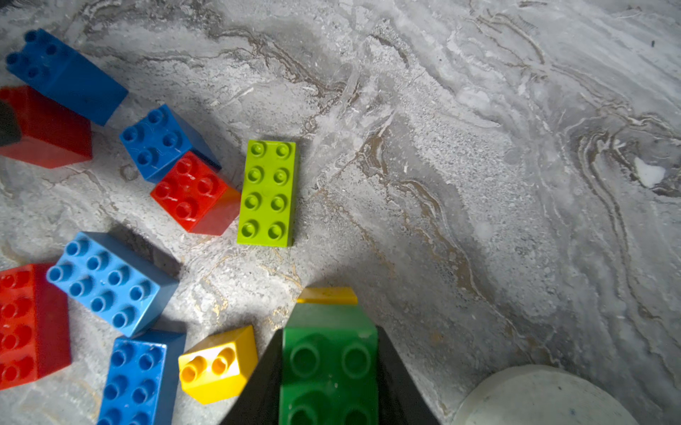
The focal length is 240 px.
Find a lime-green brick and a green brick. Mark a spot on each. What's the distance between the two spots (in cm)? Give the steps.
Lime-green brick: pixel (268, 193), depth ~ 15.1 cm
Green brick: pixel (330, 388), depth ~ 7.6 cm
Difference across the image ~ 7.3 cm
Depth difference = 15.1 - 7.6 = 7.5 cm
Distance = sqrt(difference across the image**2 + depth difference**2) = sqrt(7.3**2 + 7.5**2) = 10.5 cm
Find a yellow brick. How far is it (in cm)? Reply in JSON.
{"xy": [218, 363], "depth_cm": 12.9}
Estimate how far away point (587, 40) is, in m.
0.186
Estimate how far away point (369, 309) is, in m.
0.159
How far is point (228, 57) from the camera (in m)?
0.187
